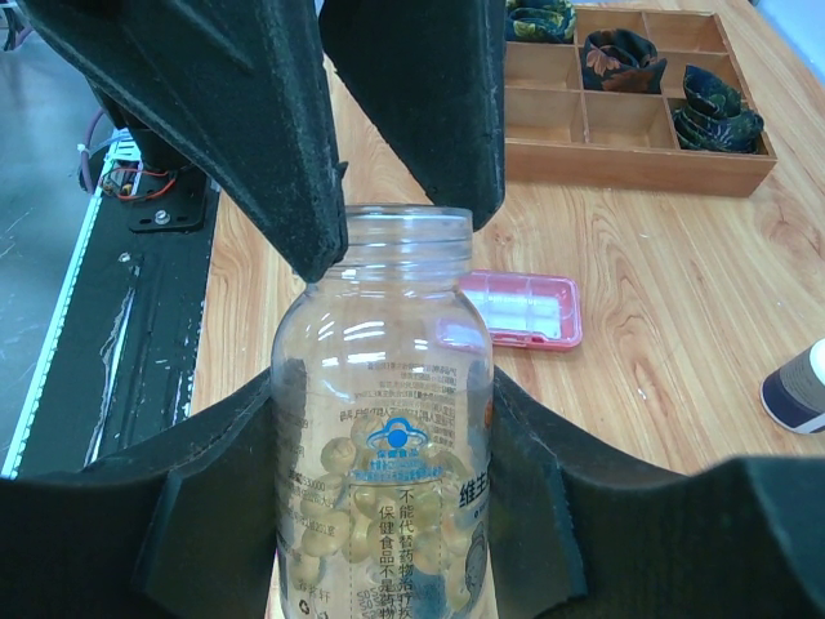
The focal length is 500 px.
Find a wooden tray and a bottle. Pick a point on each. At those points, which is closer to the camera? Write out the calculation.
Wooden tray: at (597, 145), depth ≈ 47.5 cm
Bottle: at (382, 351), depth ≈ 9.5 cm
Comparison: 9.5 < 47.5
Answer: bottle
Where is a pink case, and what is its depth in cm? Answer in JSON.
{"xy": [529, 310], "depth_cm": 42.1}
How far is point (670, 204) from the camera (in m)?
0.50
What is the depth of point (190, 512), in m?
0.07
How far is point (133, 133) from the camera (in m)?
0.48
